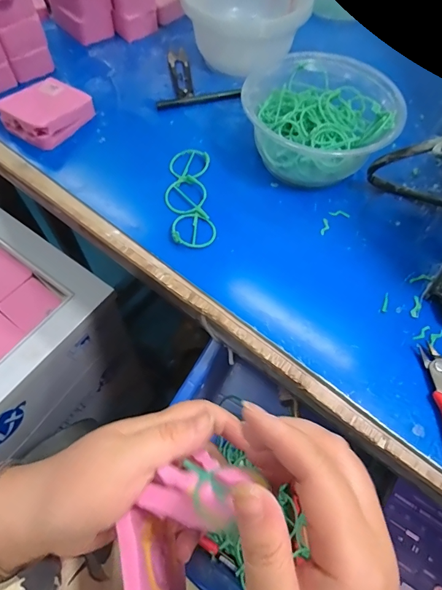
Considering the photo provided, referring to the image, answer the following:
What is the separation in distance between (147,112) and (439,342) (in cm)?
34.5

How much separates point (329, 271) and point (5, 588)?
283 mm

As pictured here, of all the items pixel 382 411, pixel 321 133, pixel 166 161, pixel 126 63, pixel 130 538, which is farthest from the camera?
pixel 126 63

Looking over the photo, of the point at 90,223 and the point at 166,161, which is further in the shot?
the point at 166,161

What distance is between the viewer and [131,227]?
314mm

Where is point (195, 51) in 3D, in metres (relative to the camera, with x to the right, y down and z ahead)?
(-0.030, -0.288, 0.441)

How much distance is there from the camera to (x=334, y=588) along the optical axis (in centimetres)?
13.2

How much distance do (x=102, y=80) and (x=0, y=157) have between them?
146mm

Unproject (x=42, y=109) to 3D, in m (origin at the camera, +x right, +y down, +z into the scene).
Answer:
(-0.166, -0.172, 0.346)

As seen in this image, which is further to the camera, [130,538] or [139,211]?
[139,211]

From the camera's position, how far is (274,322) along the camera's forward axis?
278mm

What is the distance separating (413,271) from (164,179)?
22.9 centimetres

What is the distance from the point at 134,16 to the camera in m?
0.431

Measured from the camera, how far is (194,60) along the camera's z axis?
0.433 meters

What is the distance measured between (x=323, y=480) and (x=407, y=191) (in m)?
0.286

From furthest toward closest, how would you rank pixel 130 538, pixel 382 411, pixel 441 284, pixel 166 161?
pixel 166 161 → pixel 441 284 → pixel 382 411 → pixel 130 538

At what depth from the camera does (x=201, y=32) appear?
15.72 inches

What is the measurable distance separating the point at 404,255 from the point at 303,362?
135 millimetres

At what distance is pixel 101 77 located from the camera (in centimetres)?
41.4

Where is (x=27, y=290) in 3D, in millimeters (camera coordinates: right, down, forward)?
(-254, -6, 489)

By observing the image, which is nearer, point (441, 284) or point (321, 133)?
point (441, 284)

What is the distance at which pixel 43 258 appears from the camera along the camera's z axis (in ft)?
1.639

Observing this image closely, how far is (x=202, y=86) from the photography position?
40.9 cm
